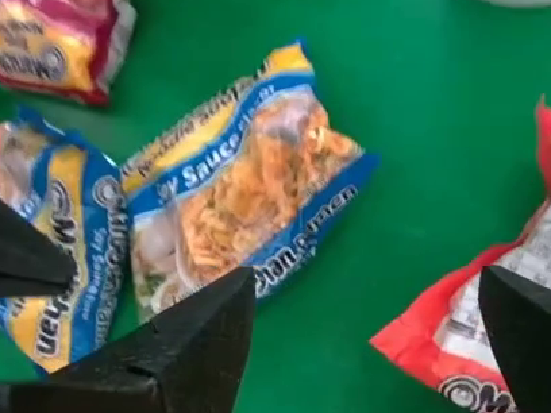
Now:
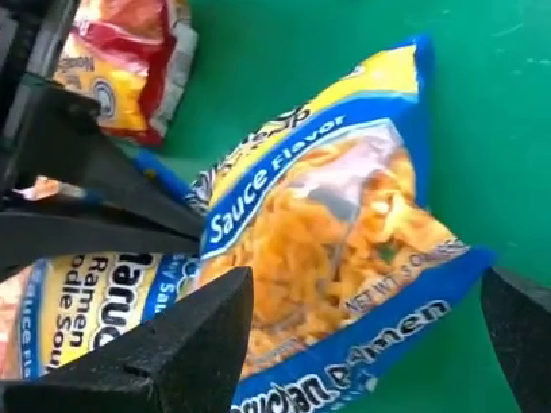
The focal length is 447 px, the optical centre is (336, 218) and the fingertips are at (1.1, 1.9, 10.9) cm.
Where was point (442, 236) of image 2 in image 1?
[350, 146]
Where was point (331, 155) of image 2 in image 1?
[275, 110]
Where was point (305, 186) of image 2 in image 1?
[264, 130]
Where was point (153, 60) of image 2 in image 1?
[98, 31]
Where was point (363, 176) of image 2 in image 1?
[299, 118]
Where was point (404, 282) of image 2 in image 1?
[332, 175]
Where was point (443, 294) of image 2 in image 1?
[353, 182]
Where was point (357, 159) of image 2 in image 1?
[292, 110]
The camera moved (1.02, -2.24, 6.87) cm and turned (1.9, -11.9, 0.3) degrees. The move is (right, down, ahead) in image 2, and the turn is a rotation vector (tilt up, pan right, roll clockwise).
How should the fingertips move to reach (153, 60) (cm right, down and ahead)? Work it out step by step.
Same point in image 1: (98, 31)
Lens distortion: small
With the camera's turn undone = (98, 31) rotated by (-1.9, 11.9, -0.3) degrees = (208, 63)
Shift in x = 208 - 153 = 55 px
Pixels from centre = 208 - 336 = -128 px
Depth = (focal length · move right - pixels from centre · move ahead) / shift = (447 · 1.02 - (-128) · 6.87) / 55 = (455.94 - (-879.36)) / 55 = 1335.3 / 55 = 24.3 cm
Right of the camera = (x - centre x) · depth / focal length = (153 - 336) · 24.3 / 447 = -9.9 cm
Down from the camera = (y - centre y) · depth / focal length = (60 - 218) · 24.3 / 447 = -8.6 cm
Offset = (right, down, depth) - fingertips = (-9.9, -8.6, 24.3) - (1.1, 1.9, 10.9) = (-11.0, -10.5, 13.4) cm
If I closed now, would that point be between the fingertips? no
